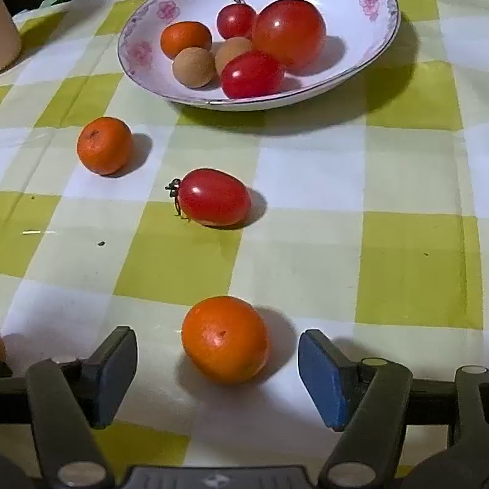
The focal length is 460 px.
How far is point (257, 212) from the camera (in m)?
0.228
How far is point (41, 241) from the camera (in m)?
0.248
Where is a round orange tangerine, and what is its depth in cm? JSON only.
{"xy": [226, 339], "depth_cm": 15.1}
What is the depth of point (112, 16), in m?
0.379
